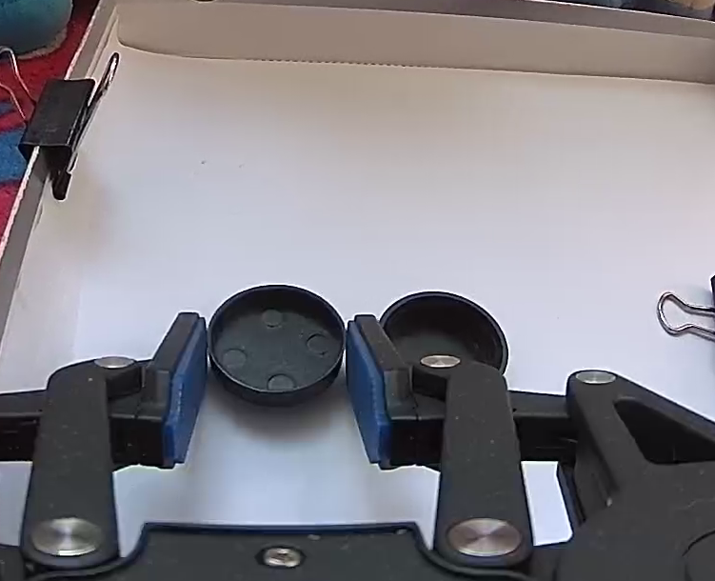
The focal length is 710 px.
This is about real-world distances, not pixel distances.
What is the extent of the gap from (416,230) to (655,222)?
9.2cm

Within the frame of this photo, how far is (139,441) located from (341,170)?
0.489 feet

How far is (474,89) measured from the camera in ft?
0.92

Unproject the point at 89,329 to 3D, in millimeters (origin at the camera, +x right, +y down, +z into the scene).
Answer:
(-69, 12, 177)

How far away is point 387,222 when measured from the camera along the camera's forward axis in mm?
223

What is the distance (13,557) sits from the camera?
6.0 centimetres

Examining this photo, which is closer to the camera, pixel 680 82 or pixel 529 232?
pixel 529 232

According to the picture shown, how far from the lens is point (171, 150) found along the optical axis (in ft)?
0.75

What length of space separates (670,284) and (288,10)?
17.7cm

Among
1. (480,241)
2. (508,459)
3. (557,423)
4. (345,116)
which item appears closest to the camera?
(508,459)

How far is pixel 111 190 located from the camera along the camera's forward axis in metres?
0.21

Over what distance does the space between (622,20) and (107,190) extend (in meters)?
0.23

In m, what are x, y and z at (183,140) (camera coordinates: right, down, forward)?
(-0.059, -0.051, 0.233)

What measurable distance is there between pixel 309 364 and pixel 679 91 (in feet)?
0.78

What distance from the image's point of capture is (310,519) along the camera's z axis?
15.6cm

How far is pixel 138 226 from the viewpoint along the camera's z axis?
0.20 meters

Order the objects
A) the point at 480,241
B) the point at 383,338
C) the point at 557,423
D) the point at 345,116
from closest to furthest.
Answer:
the point at 557,423, the point at 383,338, the point at 480,241, the point at 345,116

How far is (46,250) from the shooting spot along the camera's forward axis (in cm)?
17.7

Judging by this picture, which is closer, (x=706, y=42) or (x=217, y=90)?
(x=217, y=90)

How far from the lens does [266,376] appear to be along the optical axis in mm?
168

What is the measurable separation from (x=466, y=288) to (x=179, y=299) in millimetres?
83

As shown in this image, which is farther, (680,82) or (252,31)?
(680,82)

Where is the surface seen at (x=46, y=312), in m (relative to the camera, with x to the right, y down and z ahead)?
(-0.079, 0.008, 0.169)
